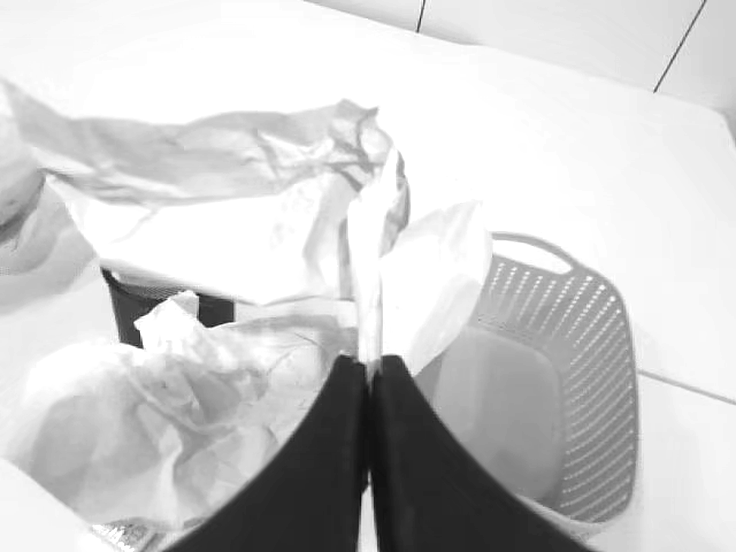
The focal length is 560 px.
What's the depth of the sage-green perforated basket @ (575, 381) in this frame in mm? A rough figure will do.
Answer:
442mm
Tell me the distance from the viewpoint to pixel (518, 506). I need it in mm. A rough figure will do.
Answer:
68mm
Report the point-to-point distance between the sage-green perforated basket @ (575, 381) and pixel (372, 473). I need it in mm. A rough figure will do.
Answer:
374mm
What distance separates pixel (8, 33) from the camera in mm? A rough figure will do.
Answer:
750mm
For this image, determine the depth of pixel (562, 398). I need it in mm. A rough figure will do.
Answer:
446mm
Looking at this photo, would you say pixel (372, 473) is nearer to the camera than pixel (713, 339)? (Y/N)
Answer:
Y
